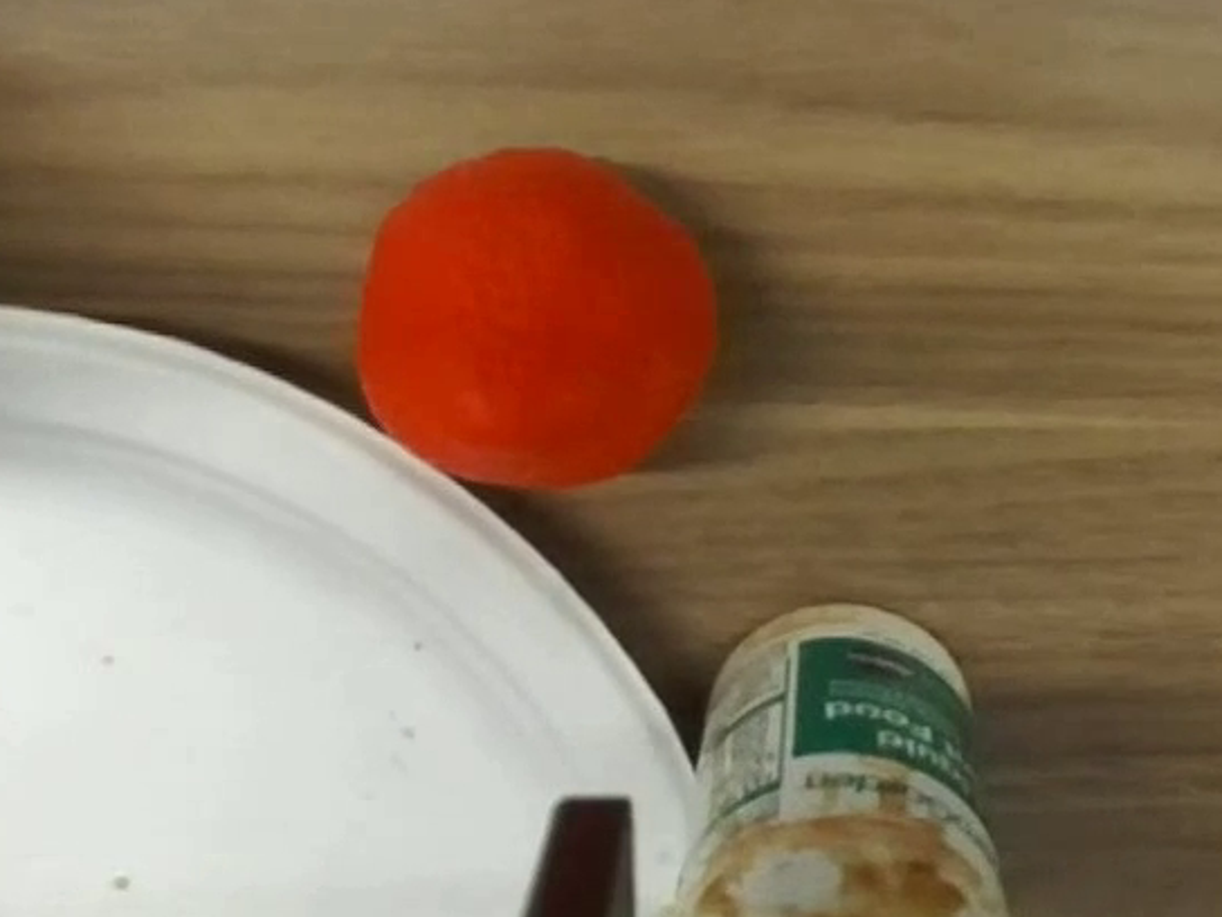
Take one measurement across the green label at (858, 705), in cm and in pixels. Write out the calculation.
True span ≈ 2.6 cm
Endpoints: (794, 688), (967, 735)
Span in the image = sqrt((967 - 794)^2 + (735 - 688)^2) = 179 px
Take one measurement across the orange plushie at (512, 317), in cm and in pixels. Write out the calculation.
True span ≈ 4.4 cm
Endpoints: (360, 309), (716, 329)
Span in the image = sqrt((716 - 360)^2 + (329 - 309)^2) = 357 px
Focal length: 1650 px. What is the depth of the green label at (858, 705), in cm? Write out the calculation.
Distance = focal length * true span / span in the image = 1650 * 2.6 / 179 = 24.0 cm
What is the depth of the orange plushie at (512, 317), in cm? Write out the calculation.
Distance = focal length * true span / span in the image = 1650 * 4.4 / 357 = 20.3 cm
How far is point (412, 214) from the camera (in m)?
0.204
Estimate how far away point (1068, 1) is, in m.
0.219
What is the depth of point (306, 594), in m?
0.253
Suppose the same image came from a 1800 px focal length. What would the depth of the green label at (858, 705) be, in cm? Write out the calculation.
Distance = focal length * true span / span in the image = 1800 * 2.6 / 179 = 26.1 cm
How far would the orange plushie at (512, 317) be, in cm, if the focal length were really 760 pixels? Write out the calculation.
Distance = focal length * true span / span in the image = 760 * 4.4 / 357 = 9.4 cm
